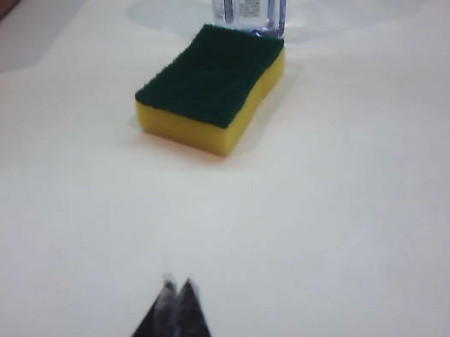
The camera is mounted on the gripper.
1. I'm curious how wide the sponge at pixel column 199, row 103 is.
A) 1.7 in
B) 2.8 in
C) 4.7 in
B
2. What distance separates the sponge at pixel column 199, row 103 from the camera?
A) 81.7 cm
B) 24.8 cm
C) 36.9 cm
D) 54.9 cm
B
